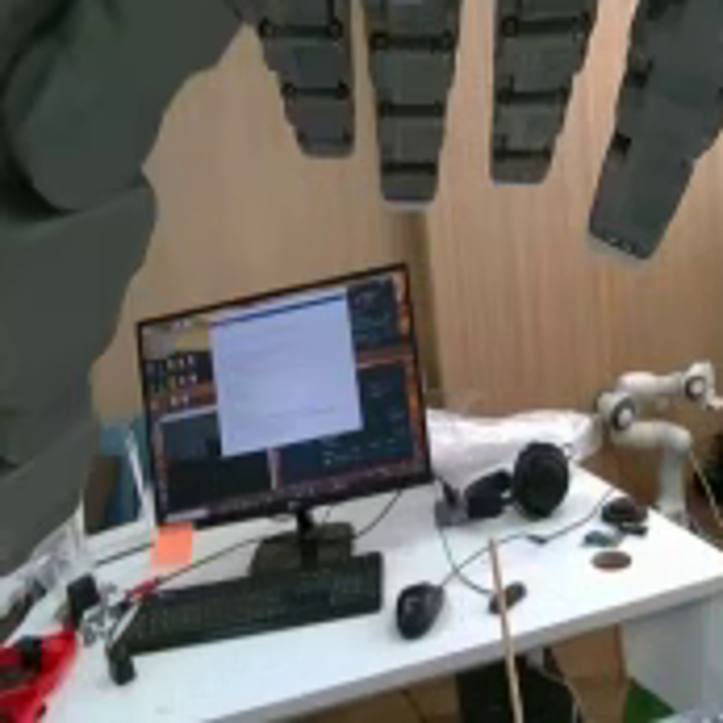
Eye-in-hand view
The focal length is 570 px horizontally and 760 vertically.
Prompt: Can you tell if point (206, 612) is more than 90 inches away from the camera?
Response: No

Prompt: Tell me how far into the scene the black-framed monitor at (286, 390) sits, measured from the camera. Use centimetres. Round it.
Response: 111

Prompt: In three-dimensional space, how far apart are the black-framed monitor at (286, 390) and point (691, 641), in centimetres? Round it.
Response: 74

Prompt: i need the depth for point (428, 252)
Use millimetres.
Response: 2693

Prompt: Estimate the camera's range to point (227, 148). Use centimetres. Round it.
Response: 276

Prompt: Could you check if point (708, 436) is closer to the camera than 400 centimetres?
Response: Yes

